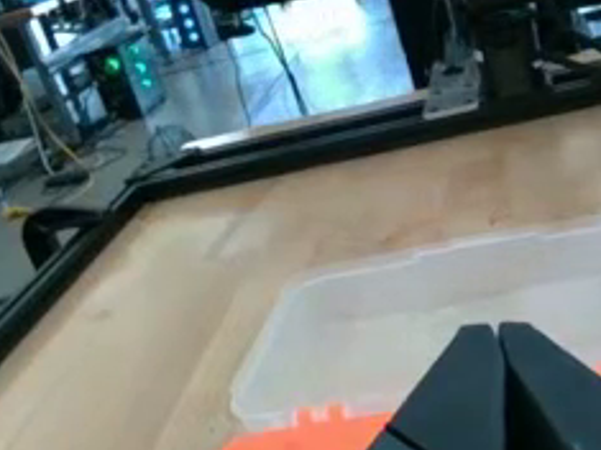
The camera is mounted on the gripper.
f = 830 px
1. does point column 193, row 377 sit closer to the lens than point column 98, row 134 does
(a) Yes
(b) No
a
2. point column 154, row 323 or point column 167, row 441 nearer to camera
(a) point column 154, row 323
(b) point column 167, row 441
b
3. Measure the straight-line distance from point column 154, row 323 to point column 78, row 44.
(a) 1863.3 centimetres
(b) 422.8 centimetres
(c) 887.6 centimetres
b
